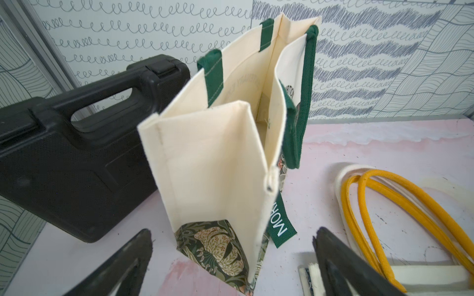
[request] is the claw on the right of the upright cream tote seen at (213,158)? Answer yes or no.
[reply] Yes.
[request] To end up at the black tool case seen at (64,166), should the upright cream tote seen at (213,158) be nudged left or right?
[reply] Left.
[request] Can you tell me whether moving the gripper 19 cm forward would bring its fingertips beyond the black tool case seen at (64,166)? Answer yes or no.
[reply] Yes.
[request] Down or up — which way should the gripper shift in the frame to retreat from the upright cream tote seen at (213,158)?
[reply] Down.
